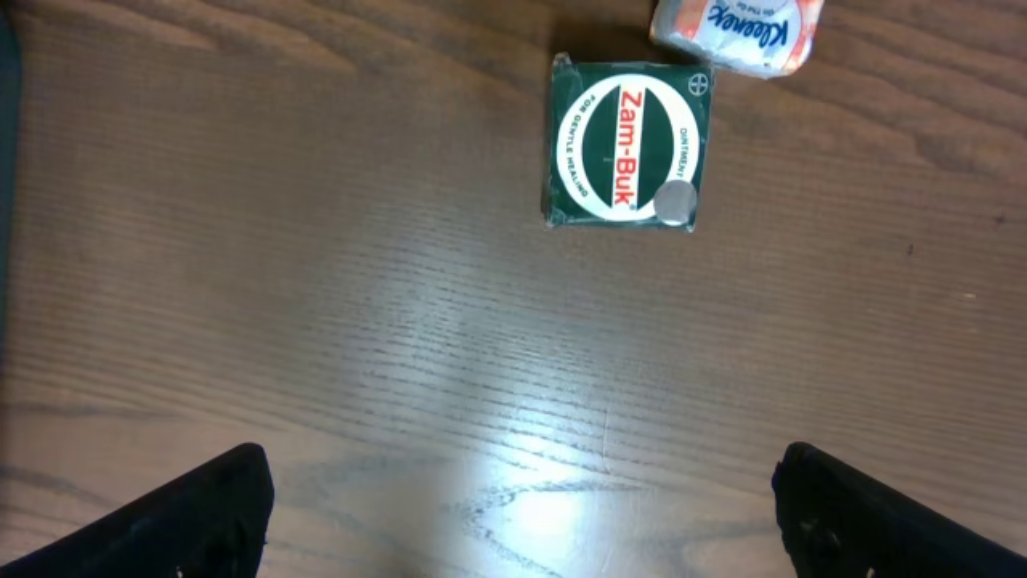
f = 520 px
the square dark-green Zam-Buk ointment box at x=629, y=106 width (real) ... 60 mm
